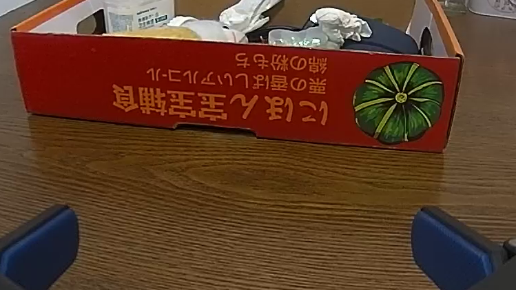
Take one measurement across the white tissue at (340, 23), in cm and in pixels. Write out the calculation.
Physical size ≈ 3.8 cm
Opposite edges: (324, 7), (358, 40)
Size in the image = √((358 − 324)² + (40 − 7)²) = 47 px
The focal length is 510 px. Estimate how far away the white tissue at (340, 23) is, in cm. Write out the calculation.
Distance from the camera = focal length × physical size / size in the image = 510 × 3.8 / 47 = 41.2 cm
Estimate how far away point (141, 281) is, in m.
0.23
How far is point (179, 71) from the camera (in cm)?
34.5
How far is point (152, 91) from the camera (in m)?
0.36
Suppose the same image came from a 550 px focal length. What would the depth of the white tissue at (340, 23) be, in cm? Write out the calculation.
Distance from the camera = focal length × physical size / size in the image = 550 × 3.8 / 47 = 44.5 cm
